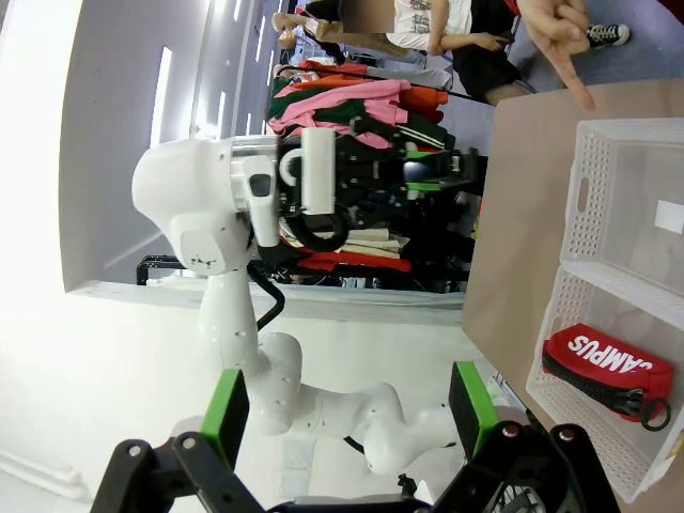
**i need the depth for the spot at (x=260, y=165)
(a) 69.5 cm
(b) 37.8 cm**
b

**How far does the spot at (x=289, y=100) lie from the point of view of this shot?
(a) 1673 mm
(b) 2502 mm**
a

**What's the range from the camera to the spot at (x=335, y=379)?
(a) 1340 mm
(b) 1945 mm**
b

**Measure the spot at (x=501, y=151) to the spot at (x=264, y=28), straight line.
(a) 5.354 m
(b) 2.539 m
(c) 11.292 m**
a

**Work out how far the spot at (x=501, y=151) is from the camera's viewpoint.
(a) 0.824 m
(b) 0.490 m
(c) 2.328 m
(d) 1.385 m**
a

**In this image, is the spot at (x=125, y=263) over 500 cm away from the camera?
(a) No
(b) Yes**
a

